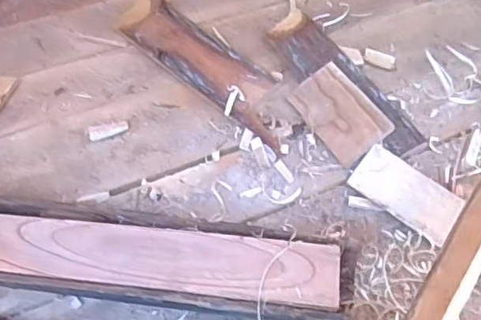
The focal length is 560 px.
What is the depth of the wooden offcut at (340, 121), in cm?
67.9
